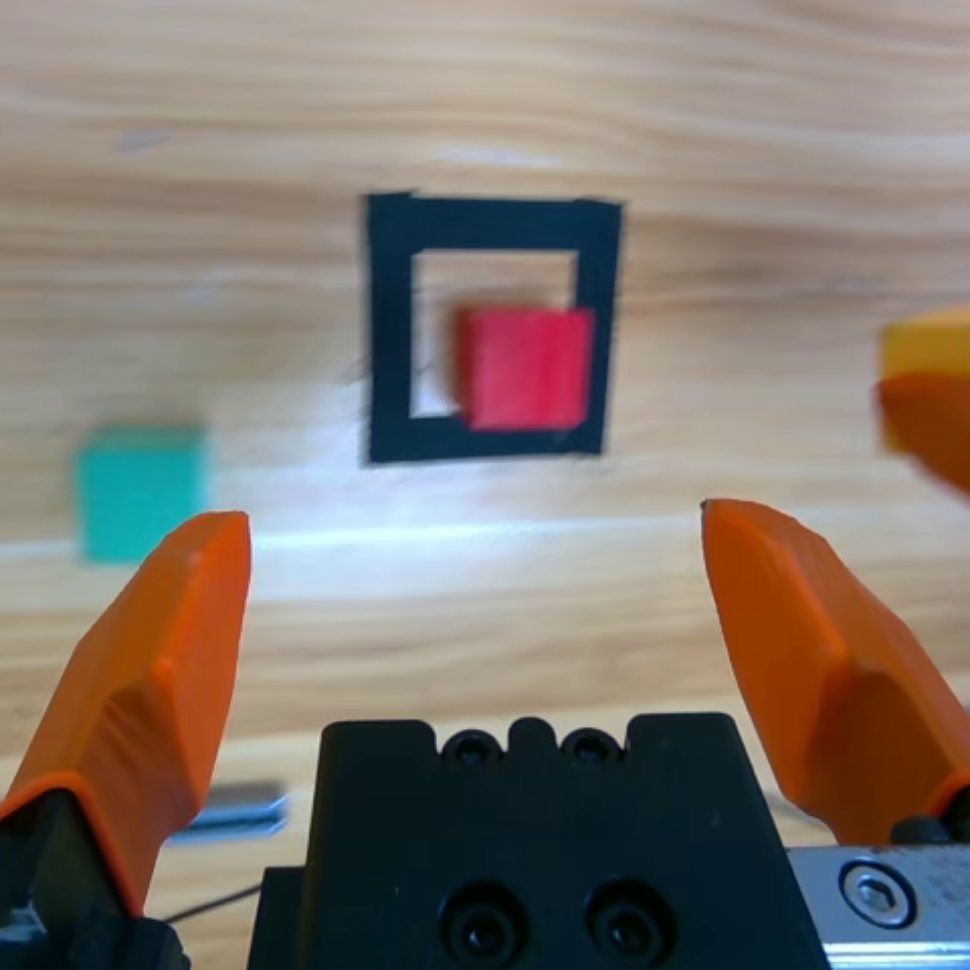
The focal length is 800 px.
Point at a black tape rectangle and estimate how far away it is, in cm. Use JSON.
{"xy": [391, 334], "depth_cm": 30.5}
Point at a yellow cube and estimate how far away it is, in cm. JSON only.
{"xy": [956, 346], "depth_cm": 20.4}
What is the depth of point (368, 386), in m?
0.31
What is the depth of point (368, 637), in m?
0.34
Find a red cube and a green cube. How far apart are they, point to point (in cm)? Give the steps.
Red cube: at (524, 366), depth ≈ 27.7 cm
Green cube: at (138, 494), depth ≈ 26.4 cm
Difference in the image plane ≈ 13.7 cm
Depth difference = 27.7 - 26.4 = 1.3 cm
Straight-line distance = sqrt(difference in the image plane^2 + depth difference^2) = sqrt(13.7^2 + 1.3^2) = 13.8 cm
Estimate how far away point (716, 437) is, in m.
0.34
